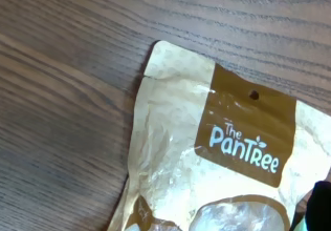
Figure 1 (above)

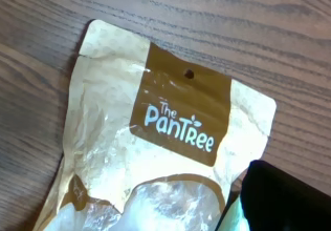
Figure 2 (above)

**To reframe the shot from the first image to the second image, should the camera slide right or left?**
Right

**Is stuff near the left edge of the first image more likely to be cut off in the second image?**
Yes

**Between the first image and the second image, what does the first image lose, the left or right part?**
Right

